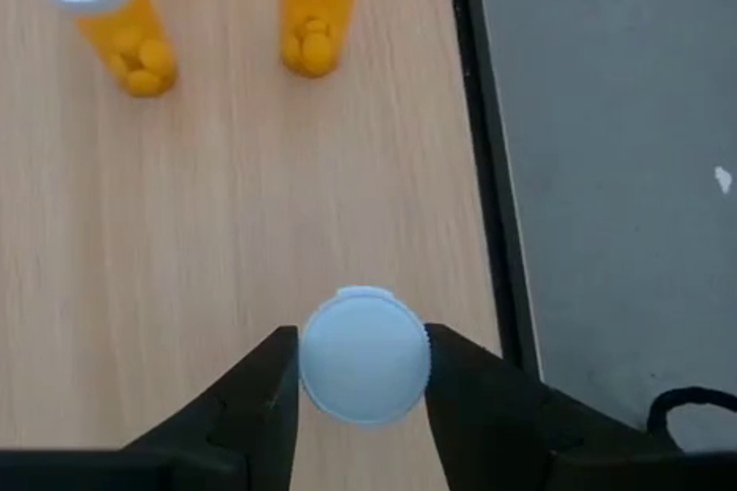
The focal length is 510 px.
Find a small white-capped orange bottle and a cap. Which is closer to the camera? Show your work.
Small white-capped orange bottle: pixel (308, 19), depth ≈ 15.1 cm
Cap: pixel (363, 340), depth ≈ 9.9 cm
Comparison: 9.9 < 15.1
Answer: cap
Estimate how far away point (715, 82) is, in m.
1.152
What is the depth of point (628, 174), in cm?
111.5
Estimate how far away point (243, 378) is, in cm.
7.8
